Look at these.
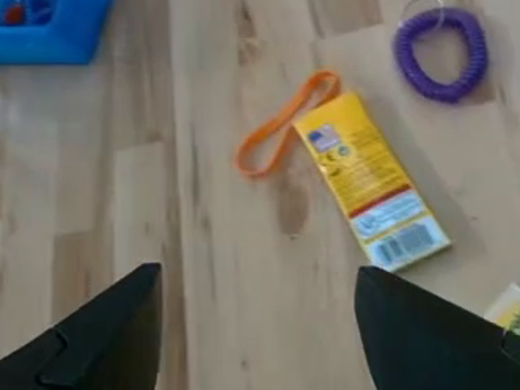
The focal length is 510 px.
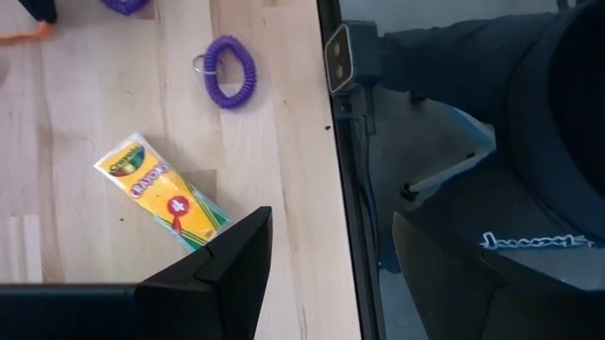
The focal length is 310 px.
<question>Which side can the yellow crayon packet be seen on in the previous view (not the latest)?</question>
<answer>right</answer>
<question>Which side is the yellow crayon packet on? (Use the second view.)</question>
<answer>left</answer>
